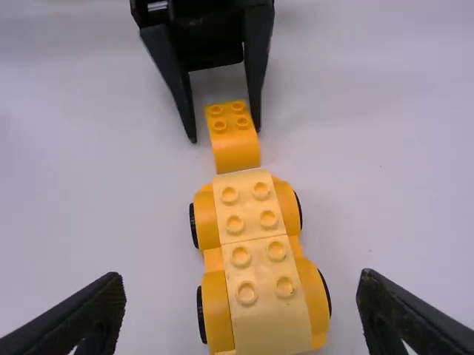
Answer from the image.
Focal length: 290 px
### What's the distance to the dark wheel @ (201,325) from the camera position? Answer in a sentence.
The scene depth at the dark wheel @ (201,325) is 127 mm.

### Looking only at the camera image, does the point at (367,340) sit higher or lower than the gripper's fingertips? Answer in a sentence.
In the camera image, the point at (367,340) appears lower than the gripper's fingertips.

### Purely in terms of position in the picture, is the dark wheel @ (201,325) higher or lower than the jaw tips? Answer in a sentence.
In the picture, the dark wheel @ (201,325) appears lower than the jaw tips.

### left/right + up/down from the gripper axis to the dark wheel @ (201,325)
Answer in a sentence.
In the plane normal to the approach direction, the tool must move to align with the dark wheel @ (201,325) by 17 mm left and 39 mm down.

